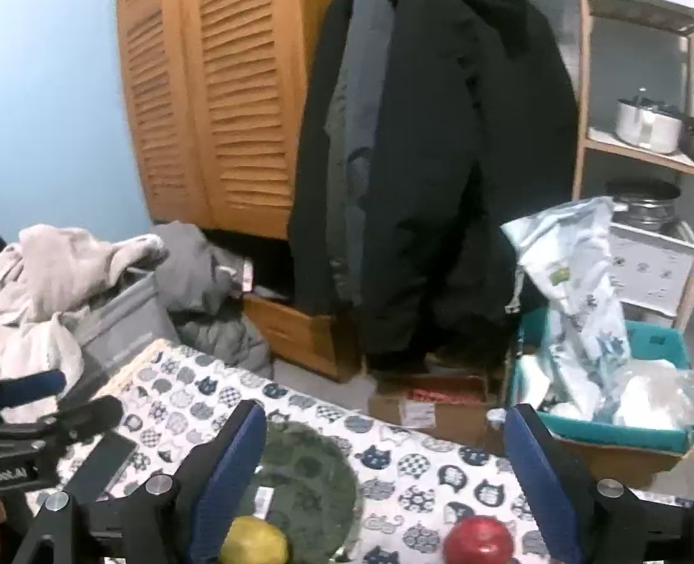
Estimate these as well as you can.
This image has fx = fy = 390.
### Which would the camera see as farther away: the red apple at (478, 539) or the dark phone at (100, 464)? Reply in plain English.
Checking the red apple at (478, 539) against the dark phone at (100, 464), the farther from the camera turns out to be the dark phone.

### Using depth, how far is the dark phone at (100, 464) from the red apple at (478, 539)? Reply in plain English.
The distance from the dark phone at (100, 464) to the red apple at (478, 539) is 21.1 in.

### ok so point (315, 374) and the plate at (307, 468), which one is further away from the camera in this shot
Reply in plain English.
Comparing how far point (315, 374) and the plate at (307, 468) are from the camera, the farther is point (315, 374).

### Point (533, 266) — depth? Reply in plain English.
Along the camera's viewing axis, point (533, 266) is 20.1 in out.

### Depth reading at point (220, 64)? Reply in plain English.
The distance between the lens and point (220, 64) is 30.3 in.

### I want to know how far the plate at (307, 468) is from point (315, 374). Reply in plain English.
The estimated distance from point (315, 374) to the plate at (307, 468) is 26.4 in.

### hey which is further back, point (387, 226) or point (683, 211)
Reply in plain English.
For point (387, 226) versus point (683, 211), the deeper object is point (683, 211).

